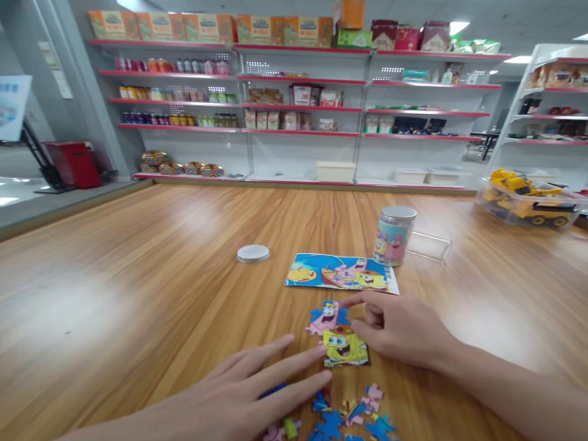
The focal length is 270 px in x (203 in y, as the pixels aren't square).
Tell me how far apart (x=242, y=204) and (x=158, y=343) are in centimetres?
47.3

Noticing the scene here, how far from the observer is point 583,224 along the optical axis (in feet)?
1.79

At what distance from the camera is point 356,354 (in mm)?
279

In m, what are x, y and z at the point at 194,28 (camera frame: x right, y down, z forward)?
(-0.781, -2.026, 2.132)

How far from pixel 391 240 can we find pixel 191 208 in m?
0.51

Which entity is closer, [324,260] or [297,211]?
[324,260]

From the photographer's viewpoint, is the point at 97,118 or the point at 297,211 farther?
the point at 97,118

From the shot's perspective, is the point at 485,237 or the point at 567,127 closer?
the point at 485,237

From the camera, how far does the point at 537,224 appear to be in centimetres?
56.8

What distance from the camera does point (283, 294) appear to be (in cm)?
37.7

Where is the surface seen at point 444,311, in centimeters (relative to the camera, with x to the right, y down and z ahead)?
(19.6, 15.6, 33.0)

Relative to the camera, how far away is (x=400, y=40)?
1950 millimetres

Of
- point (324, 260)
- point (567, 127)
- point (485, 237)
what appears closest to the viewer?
point (324, 260)

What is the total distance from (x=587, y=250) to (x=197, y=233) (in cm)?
77.5

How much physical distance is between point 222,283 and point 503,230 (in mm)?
618

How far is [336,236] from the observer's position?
0.54 m

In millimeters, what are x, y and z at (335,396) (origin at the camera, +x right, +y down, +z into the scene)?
(38, 206, 240)

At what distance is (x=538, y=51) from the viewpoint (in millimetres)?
1863

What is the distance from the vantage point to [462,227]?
1.930 ft

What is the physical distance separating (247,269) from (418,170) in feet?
9.36

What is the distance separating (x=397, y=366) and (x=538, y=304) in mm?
246

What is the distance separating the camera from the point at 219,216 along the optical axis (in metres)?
0.65

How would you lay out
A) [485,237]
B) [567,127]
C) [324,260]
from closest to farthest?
[324,260] → [485,237] → [567,127]
